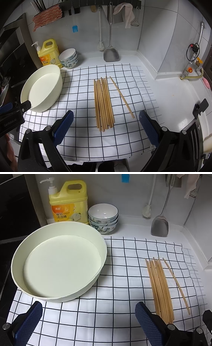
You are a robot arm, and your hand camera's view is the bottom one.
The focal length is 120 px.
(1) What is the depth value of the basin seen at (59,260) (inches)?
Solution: Roughly 13.7 in.
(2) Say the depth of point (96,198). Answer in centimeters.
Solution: Approximately 44.3 cm.
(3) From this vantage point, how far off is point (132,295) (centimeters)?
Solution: The depth is 32.0 cm.
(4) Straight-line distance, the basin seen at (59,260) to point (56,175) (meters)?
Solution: Around 0.343 m.
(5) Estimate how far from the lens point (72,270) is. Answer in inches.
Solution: That's 13.0 in.
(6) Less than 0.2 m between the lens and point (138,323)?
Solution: no
